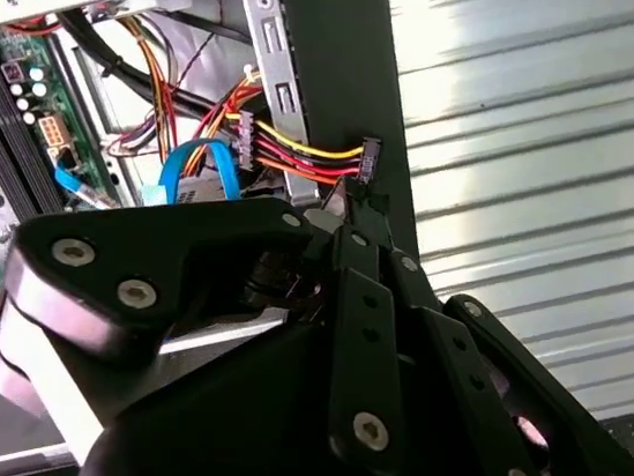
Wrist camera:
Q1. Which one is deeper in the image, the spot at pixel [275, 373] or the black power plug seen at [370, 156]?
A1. the black power plug seen at [370, 156]

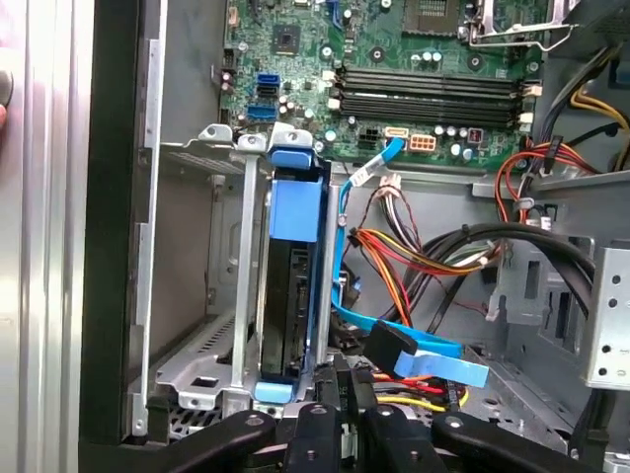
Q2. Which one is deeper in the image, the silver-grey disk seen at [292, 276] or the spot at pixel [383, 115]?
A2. the spot at pixel [383, 115]

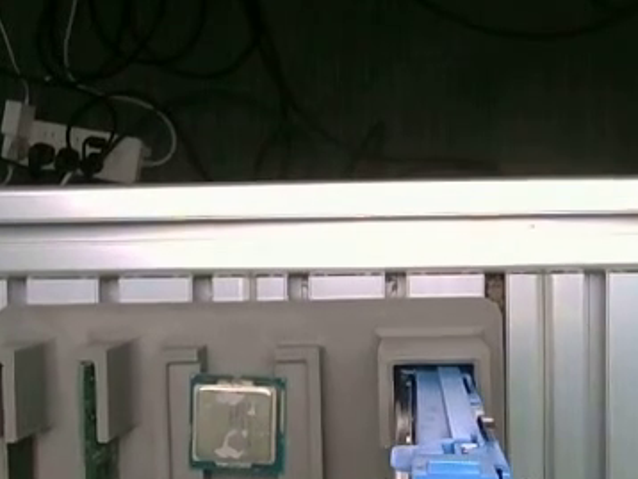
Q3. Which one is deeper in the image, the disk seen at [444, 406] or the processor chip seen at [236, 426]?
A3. the processor chip

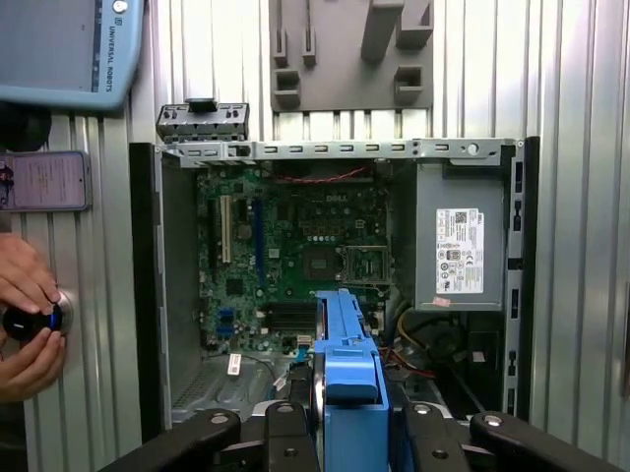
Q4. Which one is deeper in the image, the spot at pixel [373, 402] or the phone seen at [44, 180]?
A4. the phone seen at [44, 180]

